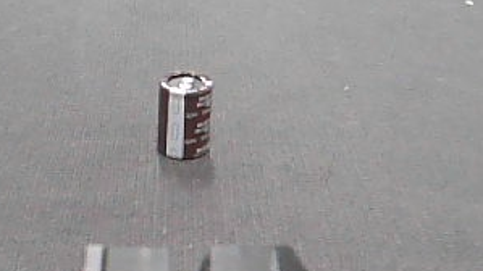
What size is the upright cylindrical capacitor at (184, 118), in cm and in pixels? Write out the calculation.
Actual span ≈ 4.7 cm
Edges: (184, 73), (184, 158)
Apparent span = 158 − 73 = 85 px
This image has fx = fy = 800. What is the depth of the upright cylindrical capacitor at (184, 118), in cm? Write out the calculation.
Distance = focal length × actual span / apparent span = 800 × 4.7 / 85 = 44.2 cm
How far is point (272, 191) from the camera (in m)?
0.42
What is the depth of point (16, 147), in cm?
44.3
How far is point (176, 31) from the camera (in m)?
0.62
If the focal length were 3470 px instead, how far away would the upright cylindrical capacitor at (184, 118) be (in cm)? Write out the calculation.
Distance = focal length × actual span / apparent span = 3470 × 4.7 / 85 = 191.9 cm
